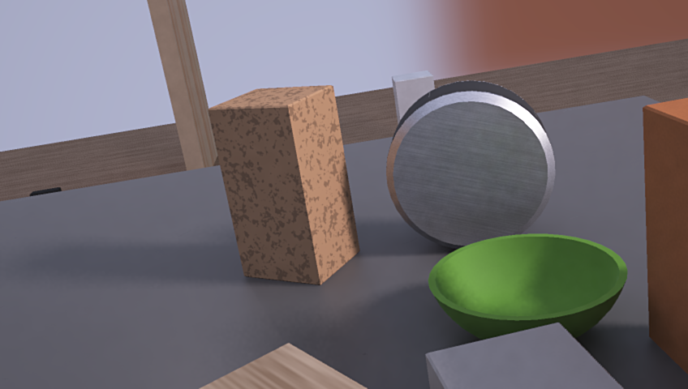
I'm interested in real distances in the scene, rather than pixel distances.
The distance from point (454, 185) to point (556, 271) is 2.9 inches.
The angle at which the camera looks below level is 19°.
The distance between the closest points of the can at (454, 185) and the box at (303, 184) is 0.9 inches.
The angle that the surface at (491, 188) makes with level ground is 90°.
